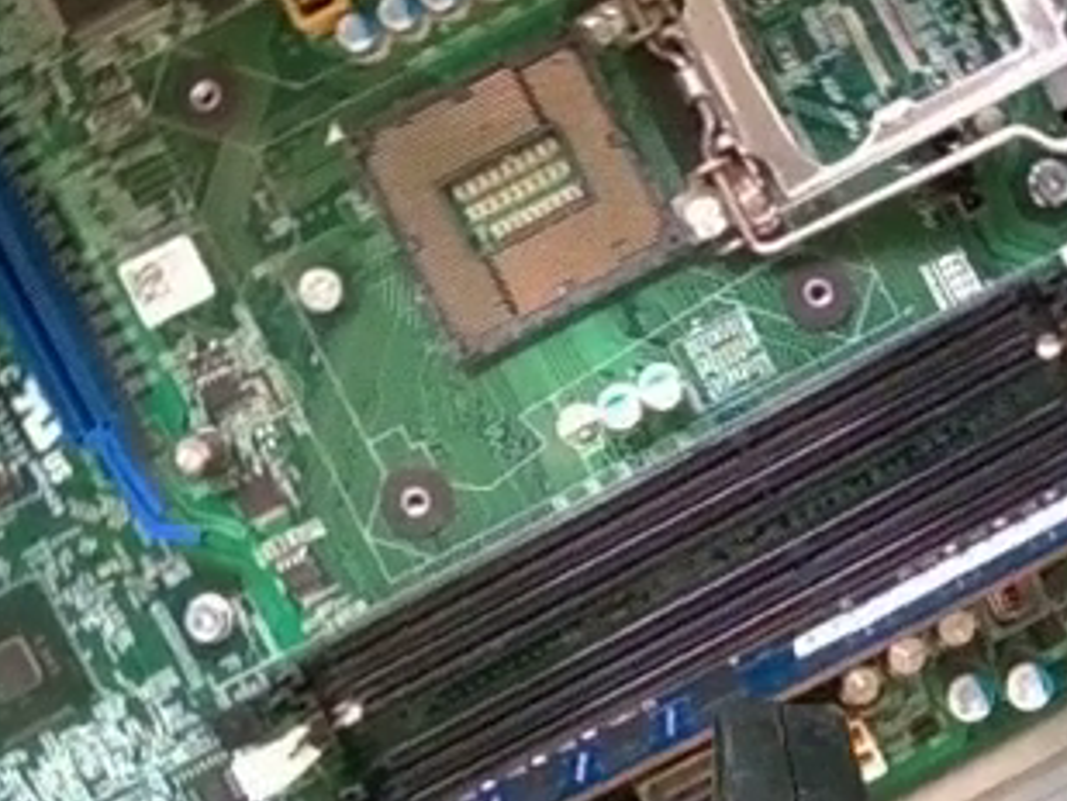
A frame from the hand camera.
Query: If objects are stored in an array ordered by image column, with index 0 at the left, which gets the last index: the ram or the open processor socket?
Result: The ram
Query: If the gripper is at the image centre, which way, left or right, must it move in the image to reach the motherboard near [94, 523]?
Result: Left
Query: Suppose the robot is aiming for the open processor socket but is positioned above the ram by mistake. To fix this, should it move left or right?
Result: Left
